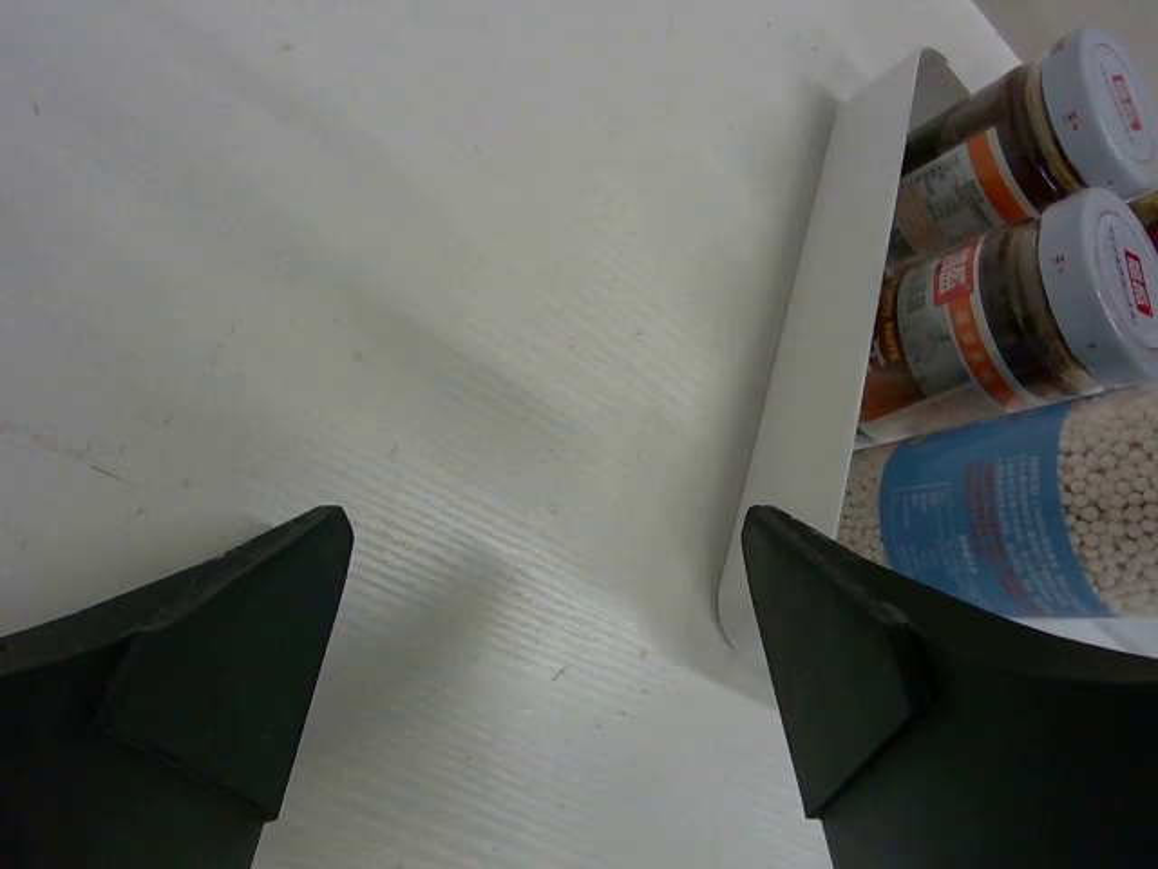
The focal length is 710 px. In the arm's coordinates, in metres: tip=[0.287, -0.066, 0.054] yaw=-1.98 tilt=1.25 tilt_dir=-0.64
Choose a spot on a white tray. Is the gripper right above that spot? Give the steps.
White tray: at (798, 471)
Going straight down, the gripper lands at: (459, 548)
Offset right in the picture: about 0.100 m
Offset up in the picture: about 0.028 m
Picture right, in the arm's axes = (cos(yaw), sin(yaw)) = (cos(-1.98), sin(-1.98)) = (-0.398, -0.917)
Picture up, in the arm's axes = (-sin(yaw), cos(yaw)) = (0.917, -0.398)
Move = offset right * picture right + offset up * picture up = 0.100 * (-0.398, -0.917) + 0.028 * (0.917, -0.398) = (-0.014, -0.103) m
New position = tip + move = (0.287, -0.066) + (-0.014, -0.103) = (0.273, -0.169) m
Distance to move = sqrt((-0.014)^2 + (-0.103)^2) = 0.104 m
Lined up (within 0.02 m)? 0.104 >= 0.02, so no
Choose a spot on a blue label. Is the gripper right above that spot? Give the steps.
Blue label: at (970, 496)
Going straight down, the gripper lands at: (459, 548)
Offset right in the picture: about 0.116 m
Offset up in the picture: about 0.013 m
Picture right, in the arm's axes = (cos(yaw), sin(yaw)) = (cos(-1.98), sin(-1.98)) = (-0.398, -0.917)
Picture up, in the arm's axes = (-sin(yaw), cos(yaw)) = (0.917, -0.398)
Move = offset right * picture right + offset up * picture up = 0.116 * (-0.398, -0.917) + 0.013 * (0.917, -0.398) = (-0.034, -0.112) m
New position = tip + move = (0.287, -0.066) + (-0.034, -0.112) = (0.253, -0.178) m
Distance to move = sqrt((-0.034)^2 + (-0.112)^2) = 0.117 m
Lined up (within 0.02 m)? 0.117 >= 0.02, so no
